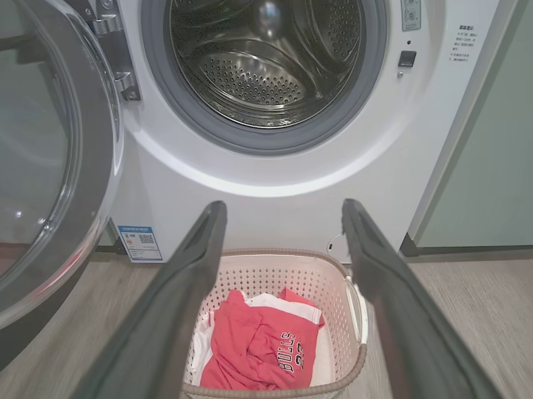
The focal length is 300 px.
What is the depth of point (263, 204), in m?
0.569
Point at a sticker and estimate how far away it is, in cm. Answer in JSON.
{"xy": [139, 241], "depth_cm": 62.5}
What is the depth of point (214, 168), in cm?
53.4
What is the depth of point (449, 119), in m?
0.471
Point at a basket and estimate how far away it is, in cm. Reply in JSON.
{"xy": [257, 271], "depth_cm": 57.8}
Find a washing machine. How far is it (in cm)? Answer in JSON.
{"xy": [306, 60], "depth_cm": 43.0}
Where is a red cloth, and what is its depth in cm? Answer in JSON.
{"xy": [262, 340], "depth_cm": 48.7}
